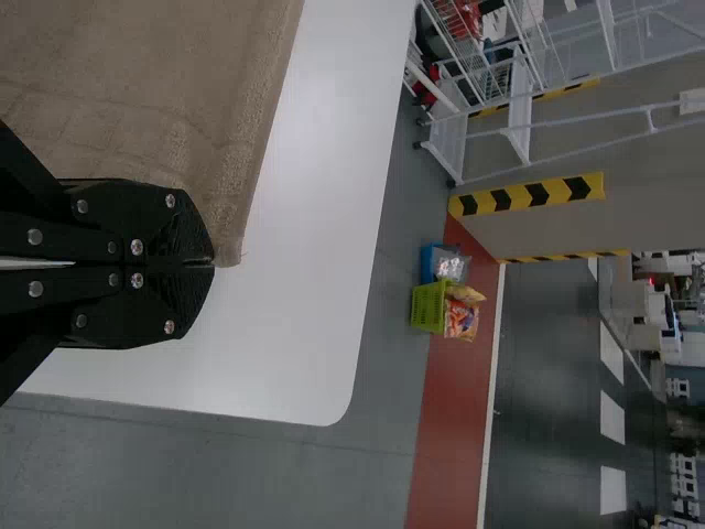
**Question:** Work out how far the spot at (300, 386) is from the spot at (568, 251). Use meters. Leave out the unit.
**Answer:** 2.64

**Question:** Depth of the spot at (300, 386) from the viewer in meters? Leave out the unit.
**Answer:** 0.43

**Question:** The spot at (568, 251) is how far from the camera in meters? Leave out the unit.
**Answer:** 2.68

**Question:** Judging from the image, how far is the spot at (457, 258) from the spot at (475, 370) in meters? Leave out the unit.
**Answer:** 0.84

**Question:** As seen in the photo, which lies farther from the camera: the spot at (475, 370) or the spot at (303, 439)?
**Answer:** spot at (475, 370)

